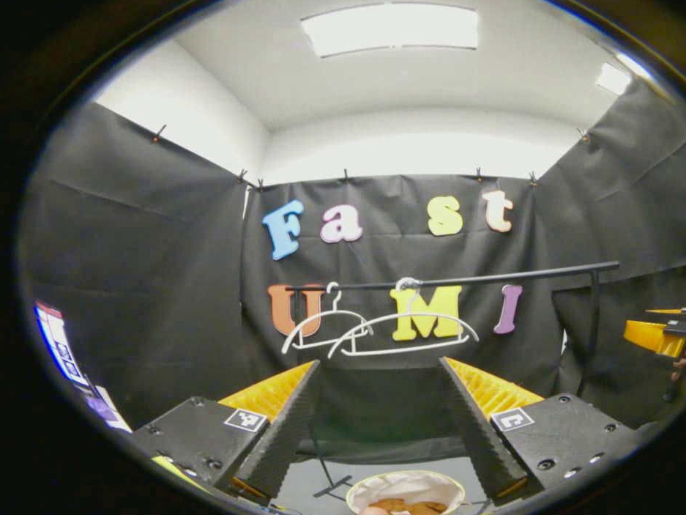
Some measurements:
Which of point 248,357 and point 550,247 is the camera farther from?

point 248,357

Say how far point 248,357 is from point 550,247.

1576mm

How far is point 460,301 from where the picture was taken?

841mm

Measure point 434,152 to point 360,245, straight line.

1006mm

Tell me whether point 360,245 is closer to the camera than point 434,152. Write 1 for yes and 0 for no.

1

Is it more than 900mm from the camera to point 508,132? Write 1 for yes and 0 for no.

1

How far away does point 203,365 sit from the point where this was shot?

764mm

